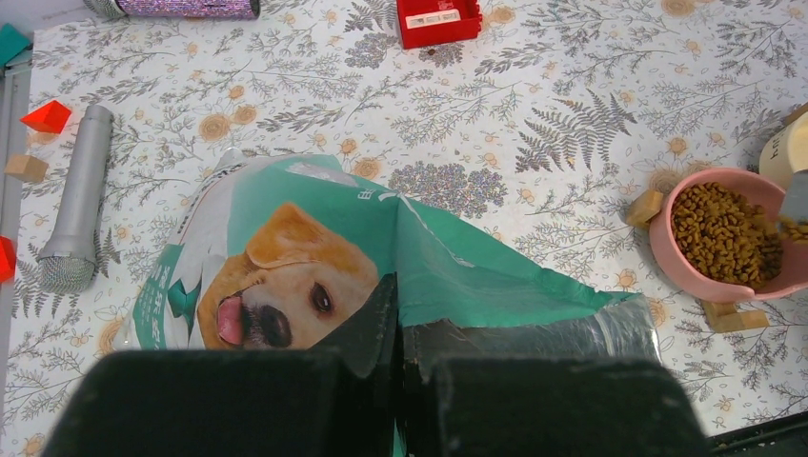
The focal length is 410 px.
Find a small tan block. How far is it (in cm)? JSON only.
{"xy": [646, 207], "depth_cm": 39.5}
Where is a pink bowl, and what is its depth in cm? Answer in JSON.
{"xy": [764, 194], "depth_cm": 38.7}
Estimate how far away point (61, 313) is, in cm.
44.2
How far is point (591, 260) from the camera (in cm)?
42.3
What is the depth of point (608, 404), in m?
0.031
